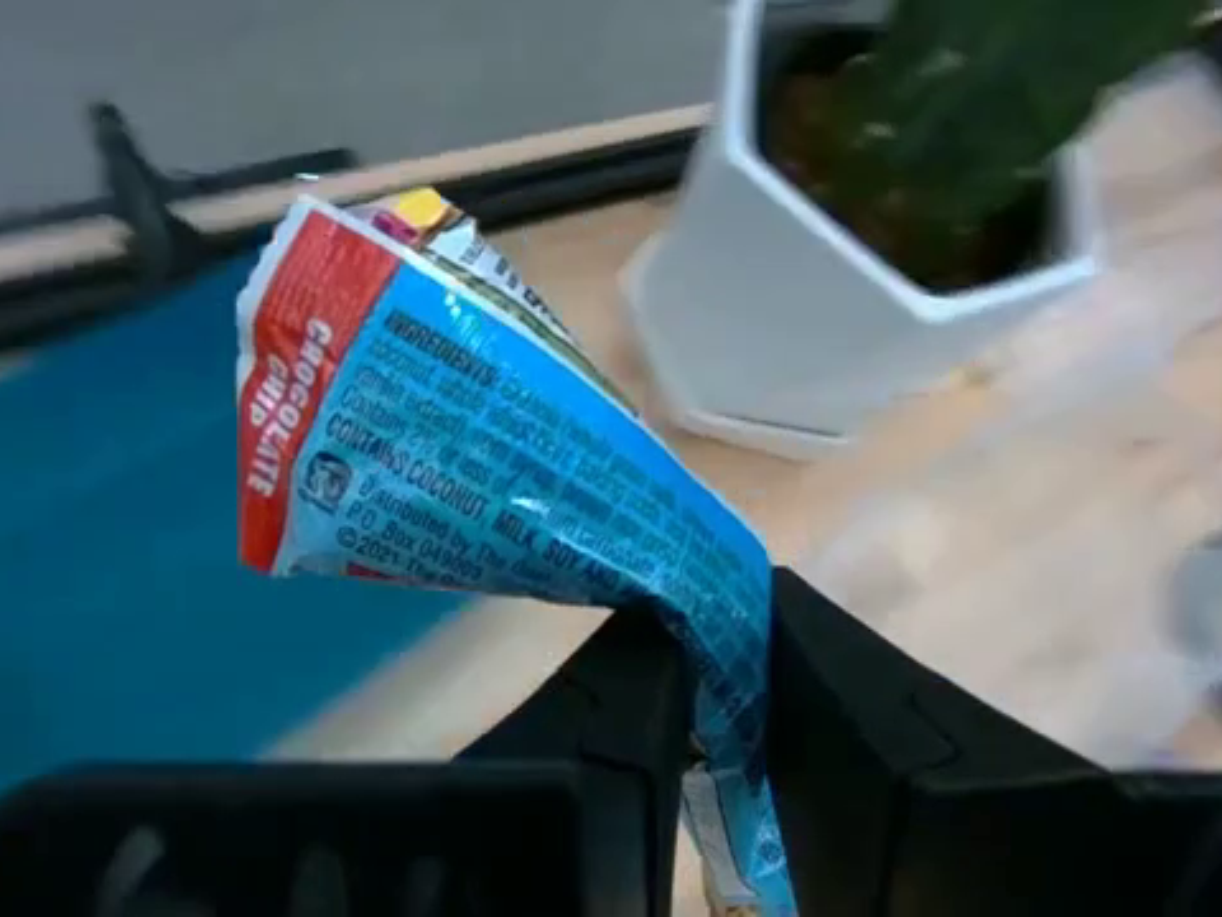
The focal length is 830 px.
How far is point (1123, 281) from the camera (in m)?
0.498
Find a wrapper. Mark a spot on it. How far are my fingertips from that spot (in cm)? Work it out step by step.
Where the fingertips would meet: at (726, 611), depth ≈ 11.0 cm
Wrapper: at (459, 467), depth ≈ 7.9 cm
Ahead = object depth - fingertip depth = 7.9 - 11.0 = -3.1 cm
Right of the fingertips ≈ -2.8 cm
Down from the fingertips ≈ -1.9 cm
Straight-line distance = √(ahead² + right² + down²) = √((-3.1)² + (-2.8)² + (-1.9)²) = 4.6 cm
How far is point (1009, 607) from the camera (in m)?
0.380
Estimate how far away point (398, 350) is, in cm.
7.6
